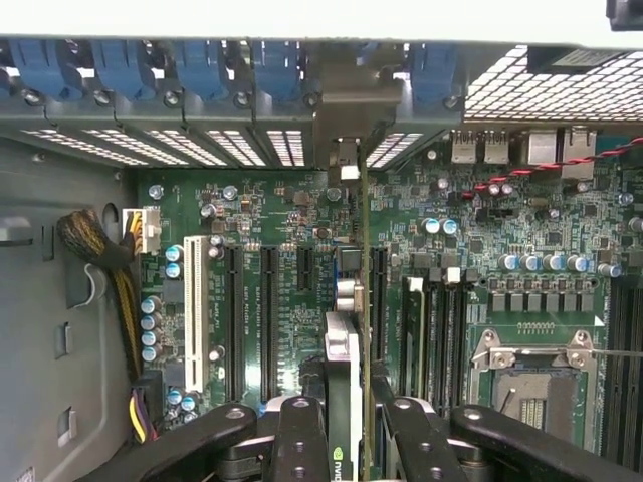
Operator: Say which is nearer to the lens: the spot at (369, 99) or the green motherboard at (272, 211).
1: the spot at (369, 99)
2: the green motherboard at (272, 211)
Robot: 1
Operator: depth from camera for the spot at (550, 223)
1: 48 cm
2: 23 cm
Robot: 2
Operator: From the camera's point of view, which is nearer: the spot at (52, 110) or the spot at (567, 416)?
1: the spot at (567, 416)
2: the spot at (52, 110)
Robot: 2
